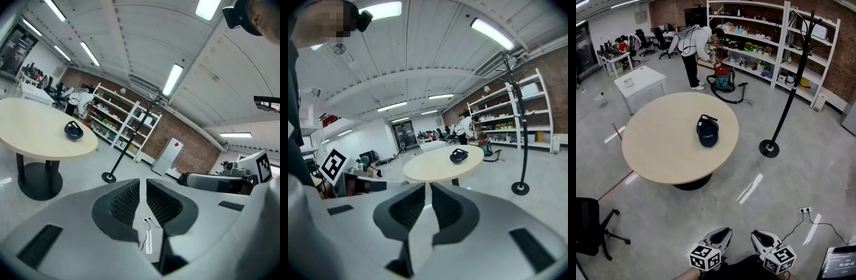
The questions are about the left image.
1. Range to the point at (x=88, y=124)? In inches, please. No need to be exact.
It's about 87 in away.
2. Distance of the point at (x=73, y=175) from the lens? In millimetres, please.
It's about 997 mm away.
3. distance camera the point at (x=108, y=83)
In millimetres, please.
The point at (x=108, y=83) sits about 3621 mm away.
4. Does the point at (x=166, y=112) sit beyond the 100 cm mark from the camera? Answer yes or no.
yes
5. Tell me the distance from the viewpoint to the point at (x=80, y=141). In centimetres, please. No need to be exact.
The camera is 57 cm from the point at (x=80, y=141).
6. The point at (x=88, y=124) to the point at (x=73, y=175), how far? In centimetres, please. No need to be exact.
Roughly 164 cm.
